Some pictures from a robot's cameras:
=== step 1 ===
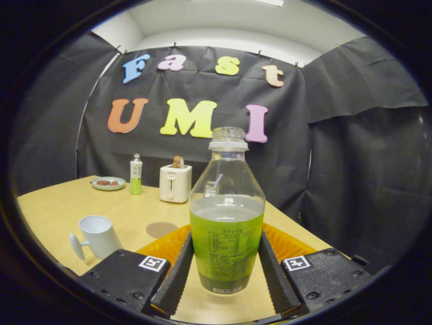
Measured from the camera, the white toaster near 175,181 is 61 centimeters away.
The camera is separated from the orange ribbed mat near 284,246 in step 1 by 8 centimeters.
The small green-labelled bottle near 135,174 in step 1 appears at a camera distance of 63 centimeters.
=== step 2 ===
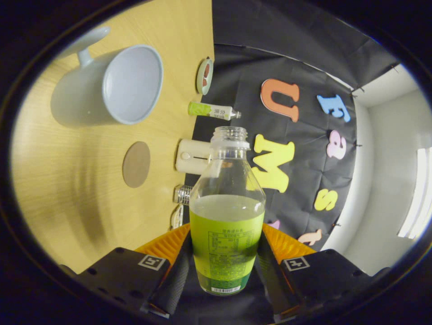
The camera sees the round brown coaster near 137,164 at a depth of 30 centimeters.
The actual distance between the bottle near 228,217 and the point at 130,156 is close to 26 centimeters.
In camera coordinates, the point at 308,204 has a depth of 88 centimeters.
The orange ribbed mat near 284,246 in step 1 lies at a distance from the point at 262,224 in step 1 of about 3 centimeters.
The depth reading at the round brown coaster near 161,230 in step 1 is 35 centimeters.
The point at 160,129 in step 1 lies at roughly 91 centimeters from the camera.
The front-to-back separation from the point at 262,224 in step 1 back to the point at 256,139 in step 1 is 82 centimeters.
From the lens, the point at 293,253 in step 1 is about 7 centimeters away.
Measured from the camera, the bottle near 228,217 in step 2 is 9 centimeters away.
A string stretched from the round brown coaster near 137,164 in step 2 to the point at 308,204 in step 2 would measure 110 centimeters.
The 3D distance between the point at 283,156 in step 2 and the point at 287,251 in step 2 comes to 89 centimeters.
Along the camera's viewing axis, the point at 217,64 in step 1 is 91 centimeters out.
